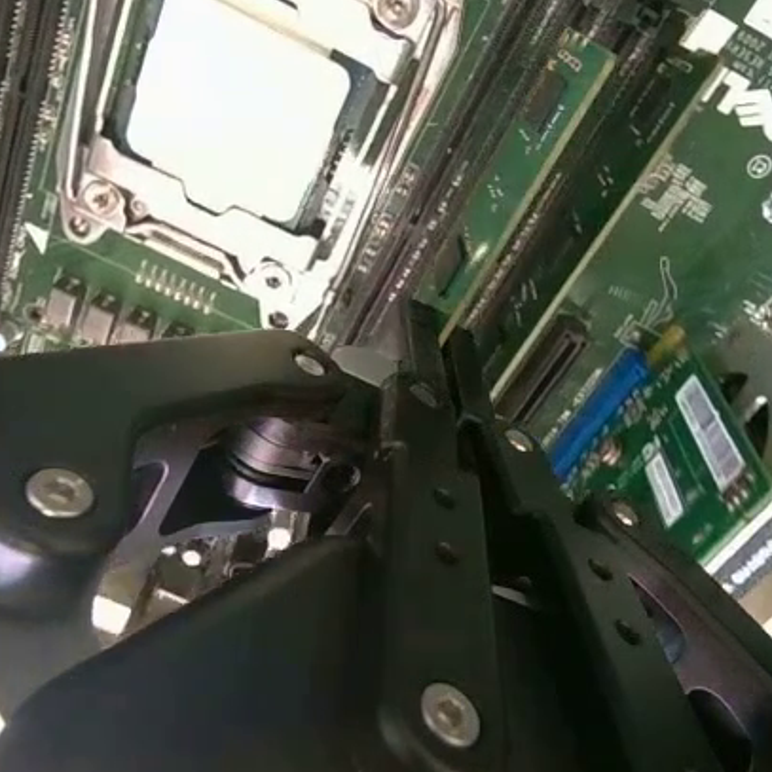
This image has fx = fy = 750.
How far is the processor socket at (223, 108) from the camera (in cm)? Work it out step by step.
True size ≈ 7.8 cm
Edges: (76, 86), (412, 137)
Apparent size = √((412 - 76)² + (137 - 86)²) = 340 px
Distance = focal length × true size / apparent size = 750 × 7.8 / 340 = 17.2 cm
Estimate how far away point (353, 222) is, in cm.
18.2
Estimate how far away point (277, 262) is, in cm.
18.7
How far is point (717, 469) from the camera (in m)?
0.143
